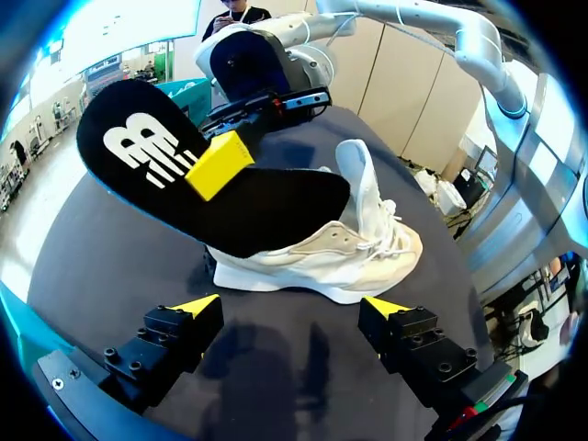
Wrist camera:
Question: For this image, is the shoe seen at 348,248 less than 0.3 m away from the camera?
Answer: Yes.

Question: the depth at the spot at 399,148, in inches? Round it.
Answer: 85 in.

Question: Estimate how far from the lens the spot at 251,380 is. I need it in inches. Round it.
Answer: 6 in.

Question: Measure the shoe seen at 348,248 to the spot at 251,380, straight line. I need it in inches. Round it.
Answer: 7 in.

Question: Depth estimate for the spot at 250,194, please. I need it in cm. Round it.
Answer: 13 cm.

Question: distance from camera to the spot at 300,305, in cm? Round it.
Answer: 21 cm.

